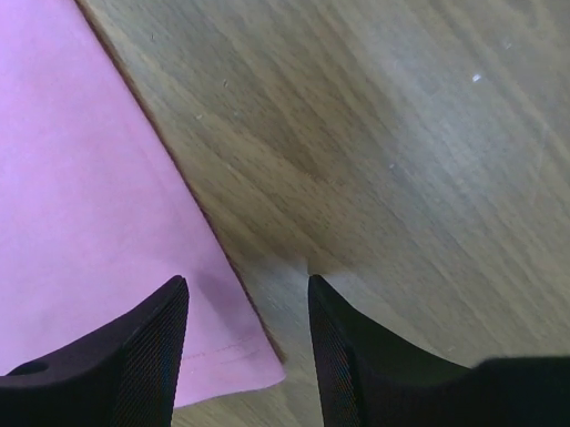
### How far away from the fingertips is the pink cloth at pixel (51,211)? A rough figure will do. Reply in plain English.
The gap is 3 inches.

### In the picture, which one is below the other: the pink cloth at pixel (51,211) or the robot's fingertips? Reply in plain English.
In the picture, the robot's fingertips are below the pink cloth at pixel (51,211).

